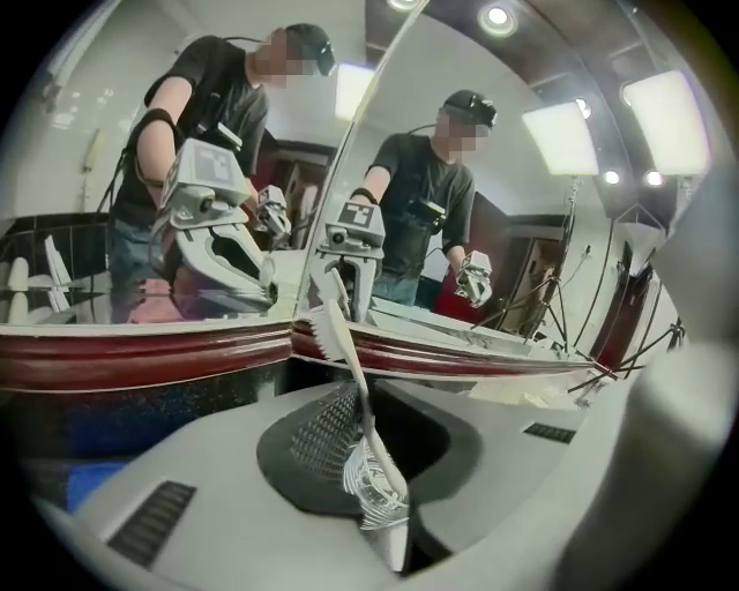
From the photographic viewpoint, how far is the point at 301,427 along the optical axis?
0.179 ft

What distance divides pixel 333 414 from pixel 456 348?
160 millimetres

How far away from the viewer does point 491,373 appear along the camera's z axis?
0.197m

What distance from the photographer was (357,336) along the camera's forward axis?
150 millimetres

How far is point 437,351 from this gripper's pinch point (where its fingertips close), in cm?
9.0

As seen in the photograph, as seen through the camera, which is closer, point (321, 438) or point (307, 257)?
point (321, 438)

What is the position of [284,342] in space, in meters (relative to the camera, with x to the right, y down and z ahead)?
(-0.066, 0.041, 0.131)

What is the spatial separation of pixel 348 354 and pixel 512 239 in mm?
2317

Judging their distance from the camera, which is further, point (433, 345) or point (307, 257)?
point (433, 345)

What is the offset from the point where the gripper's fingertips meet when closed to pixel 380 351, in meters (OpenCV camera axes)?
(0.005, 0.002, 0.046)

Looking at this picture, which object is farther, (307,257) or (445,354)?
(445,354)

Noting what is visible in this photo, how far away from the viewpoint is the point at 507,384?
0.218m

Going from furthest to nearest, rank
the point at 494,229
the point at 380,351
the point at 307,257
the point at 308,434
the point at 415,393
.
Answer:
the point at 494,229 → the point at 380,351 → the point at 307,257 → the point at 415,393 → the point at 308,434

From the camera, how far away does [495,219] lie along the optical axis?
4.960ft

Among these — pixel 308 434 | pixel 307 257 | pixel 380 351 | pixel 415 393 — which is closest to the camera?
pixel 308 434

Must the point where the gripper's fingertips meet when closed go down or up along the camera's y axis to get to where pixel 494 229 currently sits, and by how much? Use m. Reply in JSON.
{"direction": "up", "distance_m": 0.724}

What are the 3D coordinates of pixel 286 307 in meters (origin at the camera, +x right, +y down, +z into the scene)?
(-0.062, 0.012, 0.128)

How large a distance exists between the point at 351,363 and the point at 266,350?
6.9cm

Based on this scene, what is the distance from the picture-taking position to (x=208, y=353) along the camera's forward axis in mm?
85

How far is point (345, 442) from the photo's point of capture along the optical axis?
0.265ft

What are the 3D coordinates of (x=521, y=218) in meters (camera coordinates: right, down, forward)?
(1.785, -0.849, 1.519)

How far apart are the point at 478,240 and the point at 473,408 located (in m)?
1.939

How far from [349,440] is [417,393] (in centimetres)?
5.0

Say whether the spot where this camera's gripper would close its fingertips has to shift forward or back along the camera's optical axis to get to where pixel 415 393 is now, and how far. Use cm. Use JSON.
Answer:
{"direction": "back", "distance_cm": 2.6}

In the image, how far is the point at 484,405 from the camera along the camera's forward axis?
0.198 feet

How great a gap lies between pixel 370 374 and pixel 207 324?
0.140 meters

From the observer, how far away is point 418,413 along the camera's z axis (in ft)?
0.215
